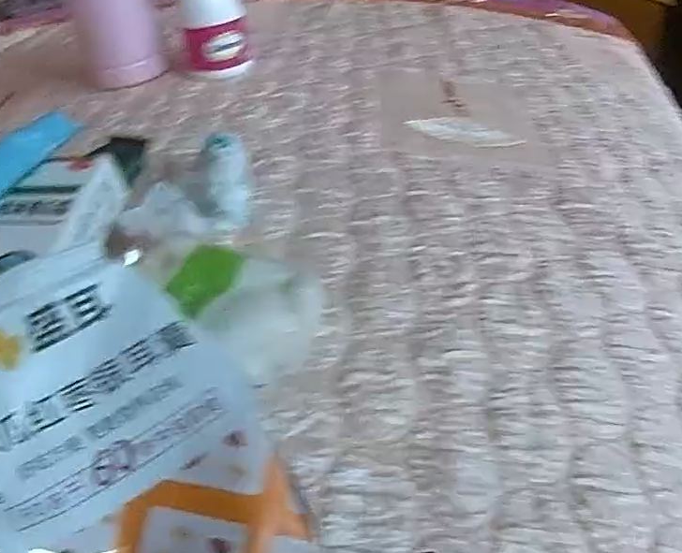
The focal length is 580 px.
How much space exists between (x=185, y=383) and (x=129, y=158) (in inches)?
7.10

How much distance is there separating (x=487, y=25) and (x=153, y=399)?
0.52m

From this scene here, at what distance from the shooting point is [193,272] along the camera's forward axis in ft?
0.69

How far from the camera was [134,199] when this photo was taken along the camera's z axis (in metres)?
0.29

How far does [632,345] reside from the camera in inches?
8.42

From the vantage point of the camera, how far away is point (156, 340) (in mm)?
141

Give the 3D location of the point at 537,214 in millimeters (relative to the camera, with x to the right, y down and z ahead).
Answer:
(99, -34, 277)

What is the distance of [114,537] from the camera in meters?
0.12

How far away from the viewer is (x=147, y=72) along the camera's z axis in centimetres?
42.9

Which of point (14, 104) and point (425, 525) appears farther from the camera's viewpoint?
point (14, 104)

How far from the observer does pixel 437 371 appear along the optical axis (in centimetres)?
20.3

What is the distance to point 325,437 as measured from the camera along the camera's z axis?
0.599 feet

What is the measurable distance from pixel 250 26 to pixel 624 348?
0.46 meters

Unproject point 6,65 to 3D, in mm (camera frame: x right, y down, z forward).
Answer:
(-360, -266, 554)

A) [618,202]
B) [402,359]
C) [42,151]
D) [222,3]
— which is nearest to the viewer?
[402,359]

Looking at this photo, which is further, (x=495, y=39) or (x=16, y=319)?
(x=495, y=39)

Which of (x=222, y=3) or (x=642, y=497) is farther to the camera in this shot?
(x=222, y=3)

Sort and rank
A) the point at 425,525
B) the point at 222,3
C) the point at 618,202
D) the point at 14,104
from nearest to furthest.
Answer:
the point at 425,525
the point at 618,202
the point at 222,3
the point at 14,104

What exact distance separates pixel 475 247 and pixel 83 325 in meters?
0.18

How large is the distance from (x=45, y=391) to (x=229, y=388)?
0.05 metres

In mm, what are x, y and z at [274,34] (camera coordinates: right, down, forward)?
(-50, -228, 503)

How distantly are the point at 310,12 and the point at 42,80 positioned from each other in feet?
0.89

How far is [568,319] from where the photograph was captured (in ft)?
0.73
